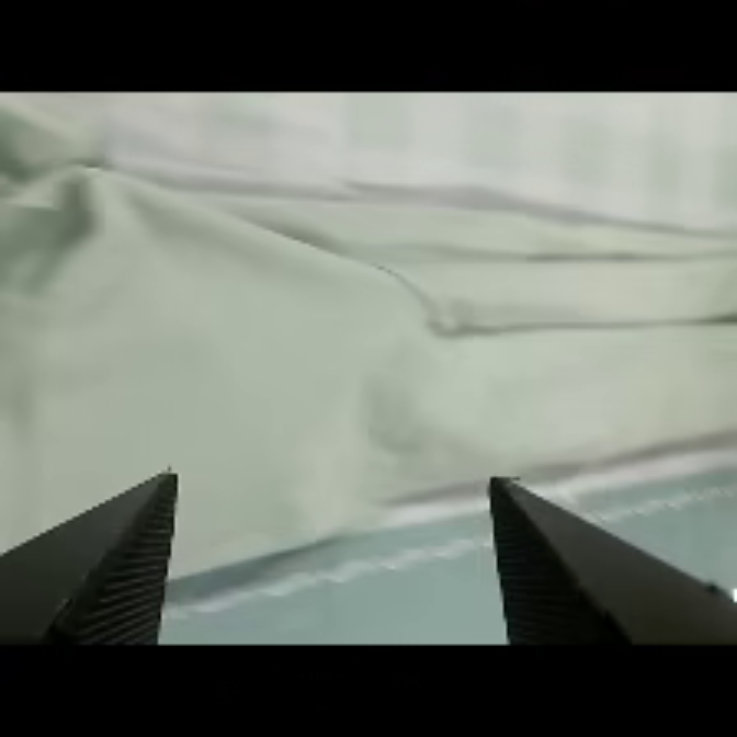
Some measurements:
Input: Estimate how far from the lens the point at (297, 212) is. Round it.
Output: about 37 cm
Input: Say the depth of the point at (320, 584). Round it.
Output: about 38 cm
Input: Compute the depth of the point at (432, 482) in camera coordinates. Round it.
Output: about 42 cm
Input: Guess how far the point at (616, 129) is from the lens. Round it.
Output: about 50 cm
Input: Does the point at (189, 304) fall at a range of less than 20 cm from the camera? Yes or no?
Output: no
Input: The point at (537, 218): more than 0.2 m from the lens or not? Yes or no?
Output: yes
